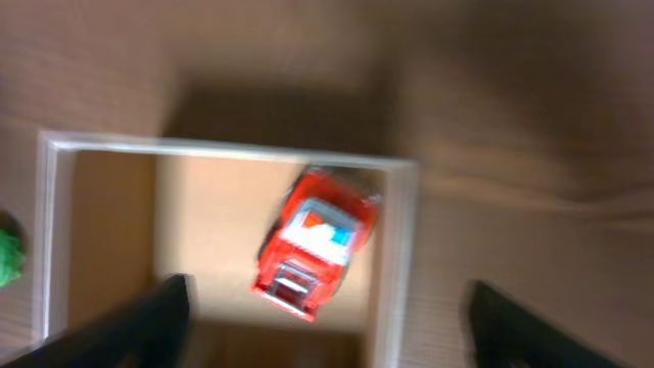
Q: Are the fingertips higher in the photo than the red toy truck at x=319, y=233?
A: no
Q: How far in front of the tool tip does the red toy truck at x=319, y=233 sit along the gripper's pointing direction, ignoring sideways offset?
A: 10.3 cm
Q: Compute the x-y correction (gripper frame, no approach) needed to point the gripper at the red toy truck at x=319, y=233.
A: left by 0.4 cm, down by 4.3 cm
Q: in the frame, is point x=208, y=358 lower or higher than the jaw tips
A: lower
